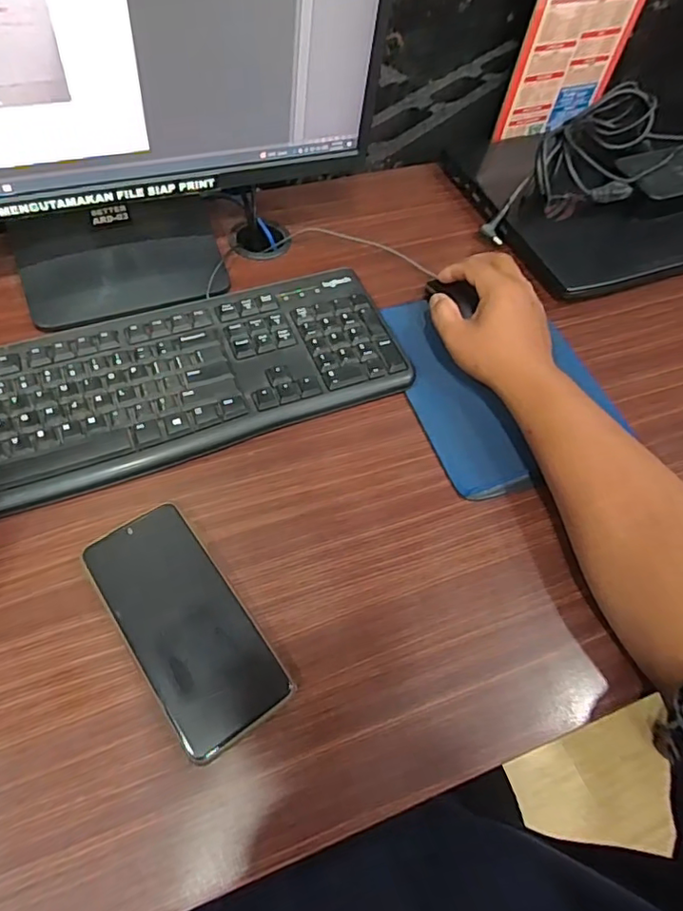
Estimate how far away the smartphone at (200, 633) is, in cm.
37.4
